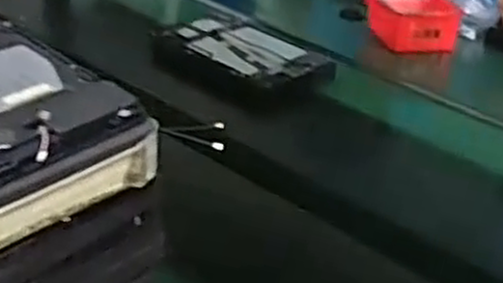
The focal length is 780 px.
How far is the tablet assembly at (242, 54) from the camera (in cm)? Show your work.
Edge pixels: (165, 28), (310, 90)
Real span: about 23.6 cm
Apparent span = sqrt((310 - 165)^2 + (90 - 28)^2) = 158 px
Distance = focal length * real span / apparent span = 780 * 23.6 / 158 = 116.5 cm
